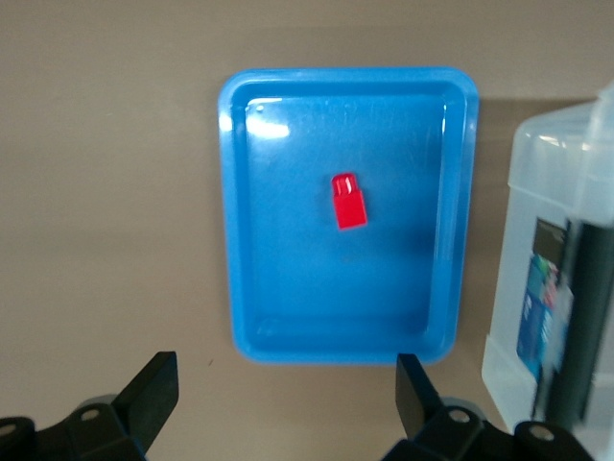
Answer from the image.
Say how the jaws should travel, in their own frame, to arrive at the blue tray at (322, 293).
0.025 m to the right, 0.035 m down, 0.288 m forward
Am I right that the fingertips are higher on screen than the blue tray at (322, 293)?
No
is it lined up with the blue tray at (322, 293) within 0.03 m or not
No
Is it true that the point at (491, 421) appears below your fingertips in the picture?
Yes
